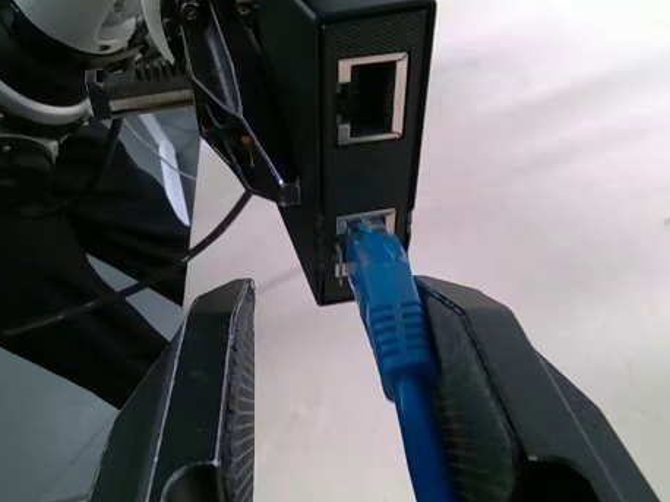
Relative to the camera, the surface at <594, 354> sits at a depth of 0.226 m.
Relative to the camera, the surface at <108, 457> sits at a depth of 0.060 m.
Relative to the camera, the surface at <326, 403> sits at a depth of 0.255 m.
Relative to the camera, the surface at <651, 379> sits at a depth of 0.212 m.
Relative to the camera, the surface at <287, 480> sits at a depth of 0.235 m.
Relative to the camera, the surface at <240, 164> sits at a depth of 0.126 m.
